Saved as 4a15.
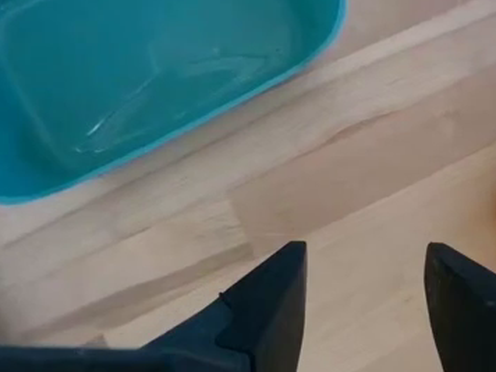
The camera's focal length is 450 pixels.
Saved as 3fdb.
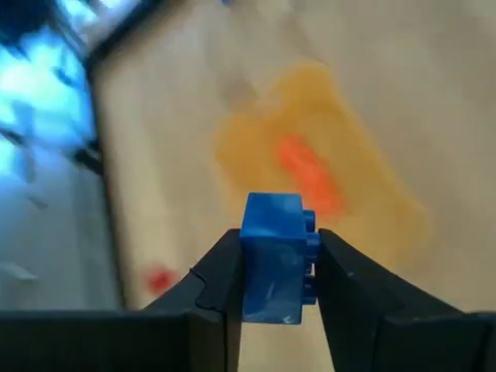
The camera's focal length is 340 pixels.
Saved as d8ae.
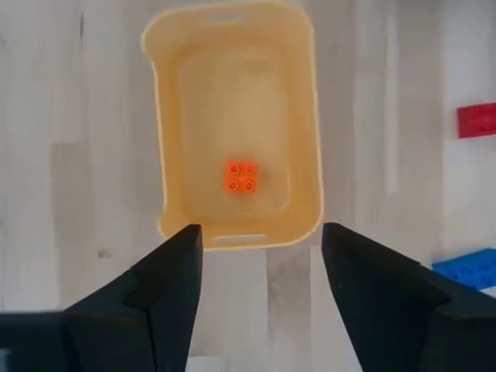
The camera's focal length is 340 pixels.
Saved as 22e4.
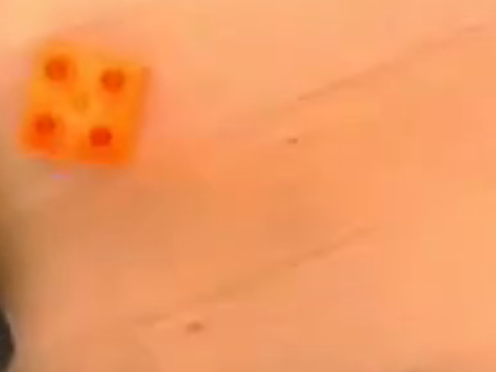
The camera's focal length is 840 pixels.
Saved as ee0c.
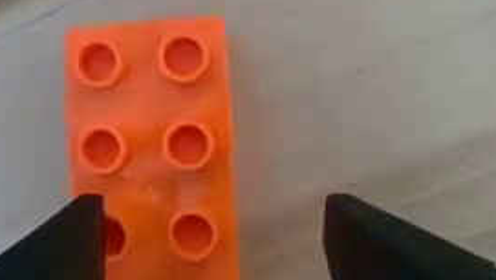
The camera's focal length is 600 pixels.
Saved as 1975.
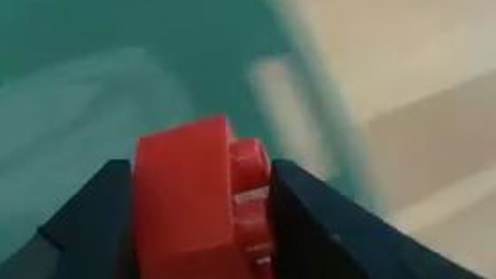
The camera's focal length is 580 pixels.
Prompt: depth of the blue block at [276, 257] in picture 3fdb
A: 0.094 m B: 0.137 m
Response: A

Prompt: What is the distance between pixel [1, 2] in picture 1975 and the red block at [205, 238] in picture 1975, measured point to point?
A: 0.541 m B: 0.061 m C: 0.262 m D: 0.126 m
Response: D

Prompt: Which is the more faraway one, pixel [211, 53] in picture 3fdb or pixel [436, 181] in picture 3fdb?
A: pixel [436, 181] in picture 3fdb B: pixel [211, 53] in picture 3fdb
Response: B

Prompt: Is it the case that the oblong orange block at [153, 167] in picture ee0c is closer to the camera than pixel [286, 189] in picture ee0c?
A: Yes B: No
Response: A

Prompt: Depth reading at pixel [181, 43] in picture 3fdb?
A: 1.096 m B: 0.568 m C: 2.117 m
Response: B

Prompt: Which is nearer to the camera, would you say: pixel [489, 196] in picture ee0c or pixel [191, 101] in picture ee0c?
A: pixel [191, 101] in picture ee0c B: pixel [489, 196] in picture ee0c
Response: A

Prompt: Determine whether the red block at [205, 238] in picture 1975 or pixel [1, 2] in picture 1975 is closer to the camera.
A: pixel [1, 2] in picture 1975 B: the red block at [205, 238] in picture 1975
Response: B

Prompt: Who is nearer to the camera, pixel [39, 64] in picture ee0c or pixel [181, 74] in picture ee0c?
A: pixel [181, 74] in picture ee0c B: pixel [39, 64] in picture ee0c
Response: A

